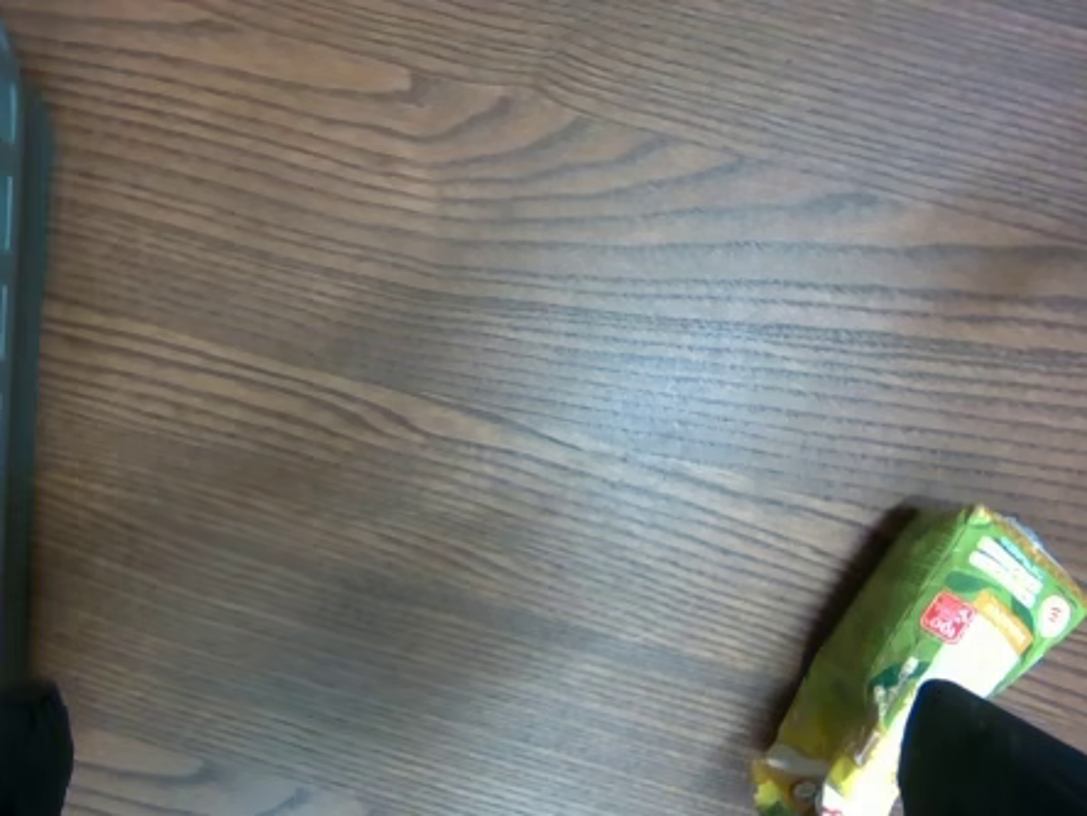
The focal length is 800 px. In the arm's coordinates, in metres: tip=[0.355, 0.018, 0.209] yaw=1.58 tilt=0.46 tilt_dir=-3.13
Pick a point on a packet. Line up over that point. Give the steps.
Packet: at (968, 604)
Where the gripper would land: (473, 531)
Gap right in the image ≈ 0.166 m
Gap up in the image ≈ -0.019 m
Image right, in the arm's axes = (cos(yaw), sin(yaw)) = (cos(1.58), sin(1.58)) = (-0.009, 1.000)
Image up, in the arm's axes = (-sin(yaw), cos(yaw)) = (-1.000, -0.009)
Move = gap right × image right + gap up × image up = 0.166 × (-0.009, 1.000) + (-0.019) × (-1.000, -0.009) = (0.018, 0.166) m
Goal = tip + move = (0.355, 0.018) + (0.018, 0.166) = (0.373, 0.184) m
Distance to move = √(0.018² + 0.166²) = 0.167 m
Lined up before the move (within 0.02 m)? 0.167 ≥ 0.02, so no
